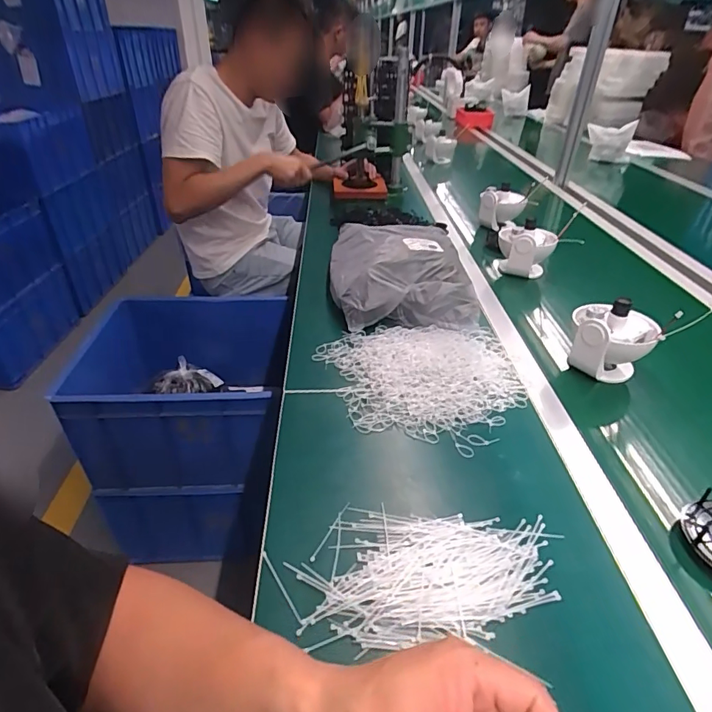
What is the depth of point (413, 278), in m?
0.85
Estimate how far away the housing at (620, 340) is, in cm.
69.9
